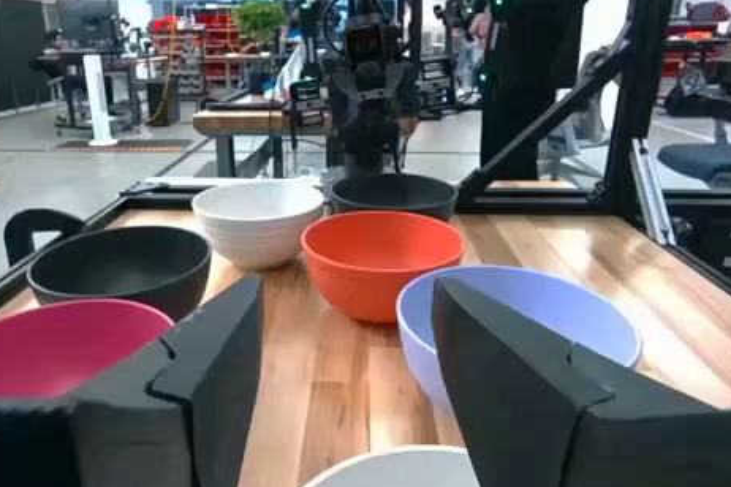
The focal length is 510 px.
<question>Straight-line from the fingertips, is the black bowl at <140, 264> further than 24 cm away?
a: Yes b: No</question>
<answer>a</answer>
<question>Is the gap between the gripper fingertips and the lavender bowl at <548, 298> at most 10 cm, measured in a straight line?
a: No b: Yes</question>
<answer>a</answer>
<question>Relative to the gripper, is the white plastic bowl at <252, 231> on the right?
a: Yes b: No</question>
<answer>b</answer>
